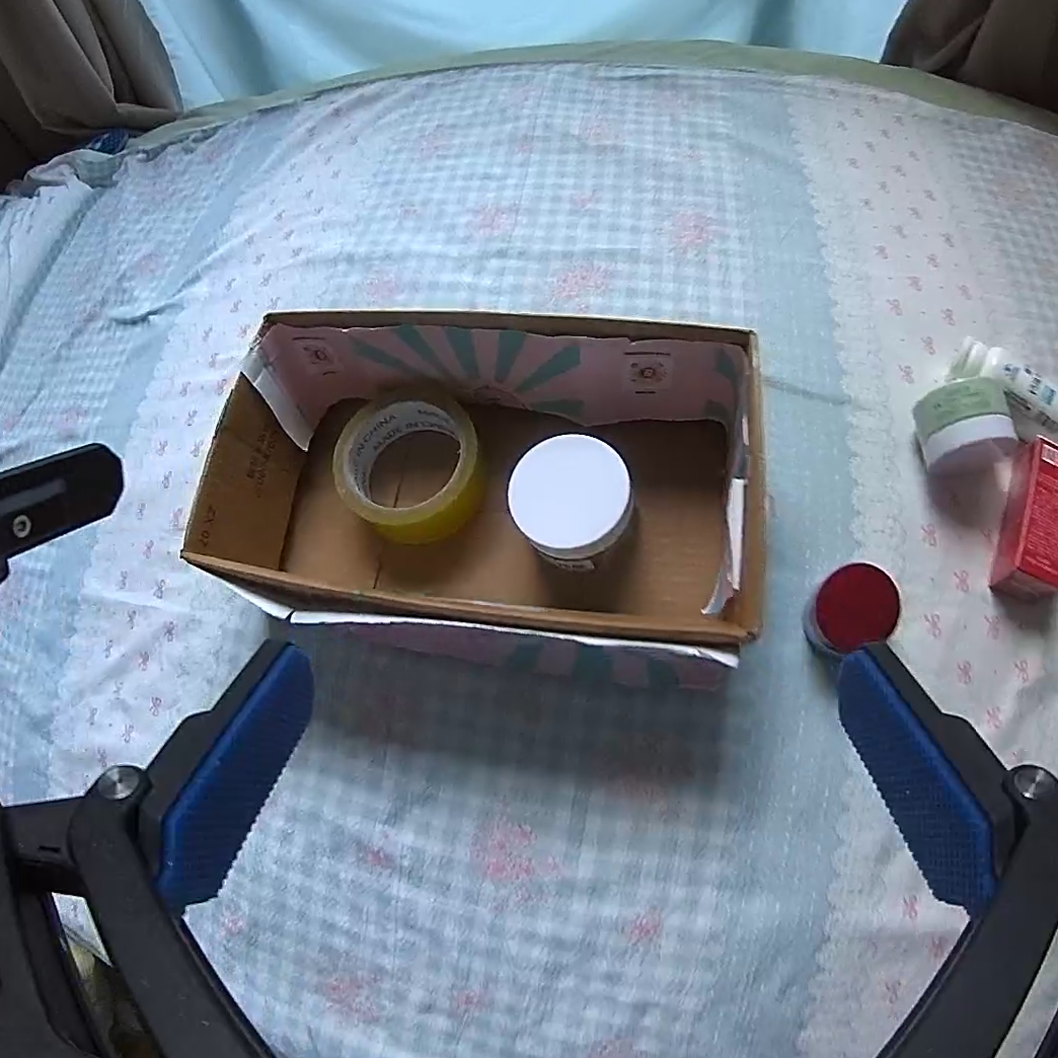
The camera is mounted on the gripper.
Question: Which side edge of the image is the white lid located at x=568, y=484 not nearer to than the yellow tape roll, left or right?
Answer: Left

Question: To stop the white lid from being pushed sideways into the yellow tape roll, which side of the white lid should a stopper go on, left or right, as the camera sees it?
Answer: Left

